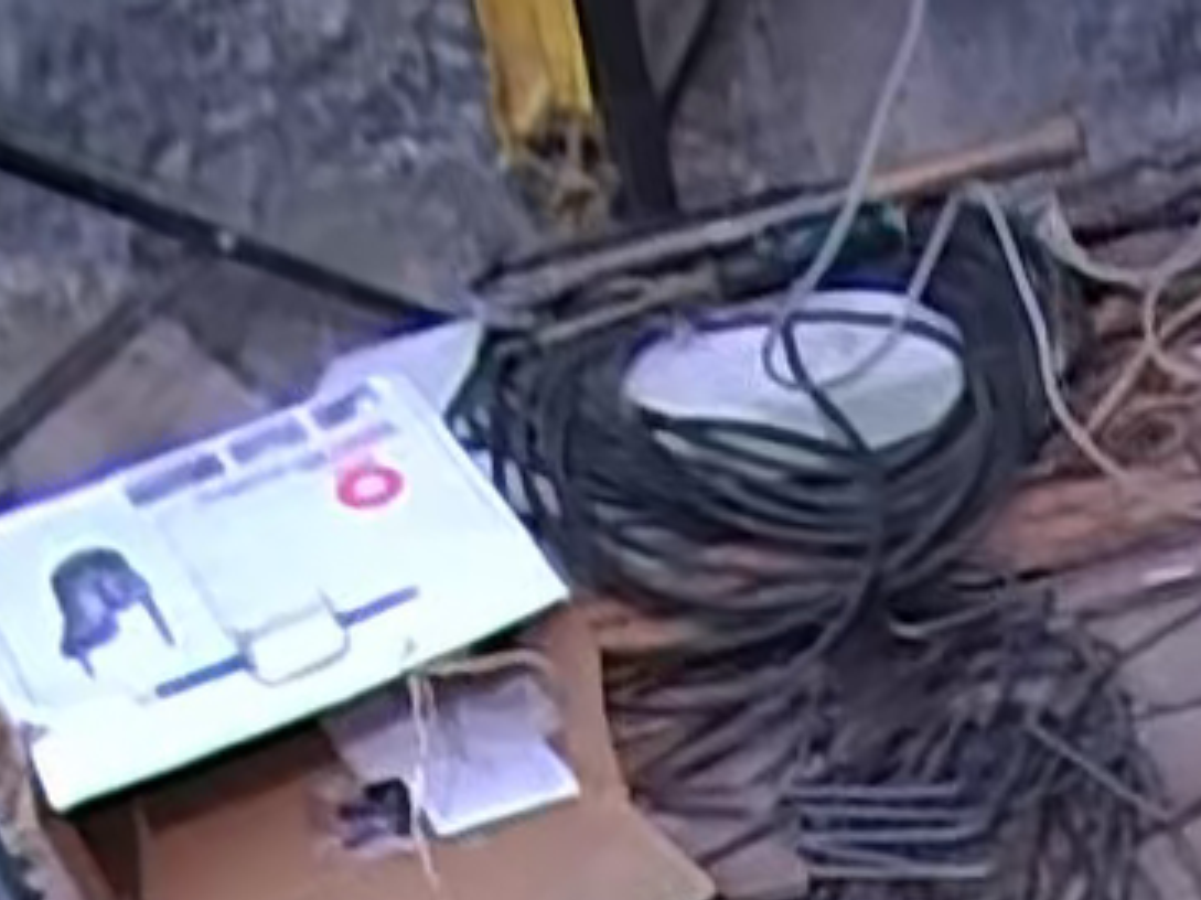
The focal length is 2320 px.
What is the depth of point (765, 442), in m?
1.145
